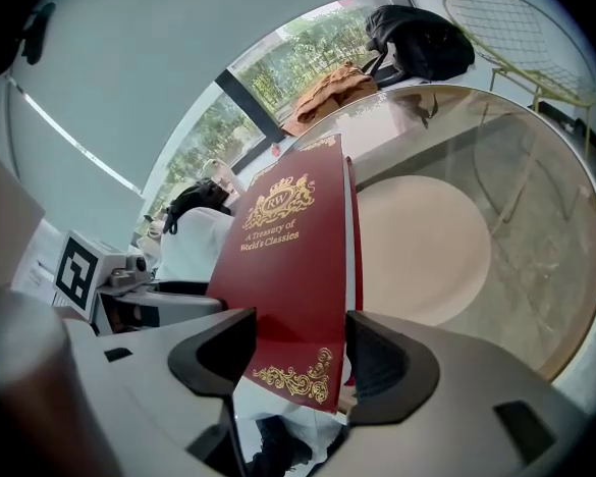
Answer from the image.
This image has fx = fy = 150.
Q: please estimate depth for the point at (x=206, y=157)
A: Roughly 87.4 cm
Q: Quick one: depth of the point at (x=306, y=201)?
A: Roughly 12.3 cm
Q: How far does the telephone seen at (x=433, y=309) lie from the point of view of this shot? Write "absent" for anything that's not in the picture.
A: absent
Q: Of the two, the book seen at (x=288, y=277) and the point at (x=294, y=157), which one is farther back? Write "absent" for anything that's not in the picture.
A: The point at (x=294, y=157)
